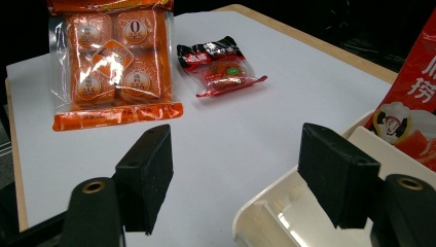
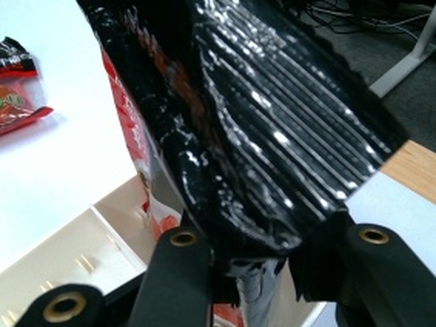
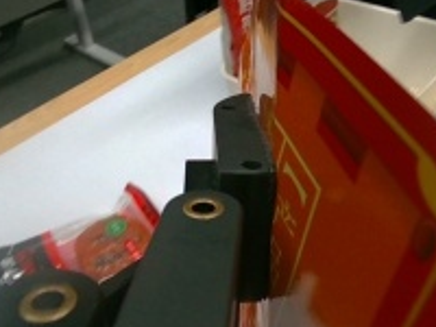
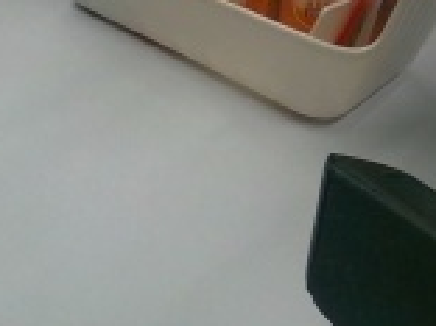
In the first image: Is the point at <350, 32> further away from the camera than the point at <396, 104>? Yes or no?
Yes
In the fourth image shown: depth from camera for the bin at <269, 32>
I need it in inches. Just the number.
13.9
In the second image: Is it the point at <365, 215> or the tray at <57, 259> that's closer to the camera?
tray at <57, 259>
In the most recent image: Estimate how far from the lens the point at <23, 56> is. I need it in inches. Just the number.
14.8
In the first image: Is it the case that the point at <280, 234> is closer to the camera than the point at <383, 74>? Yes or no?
Yes
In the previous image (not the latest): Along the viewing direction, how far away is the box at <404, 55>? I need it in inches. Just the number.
19.1
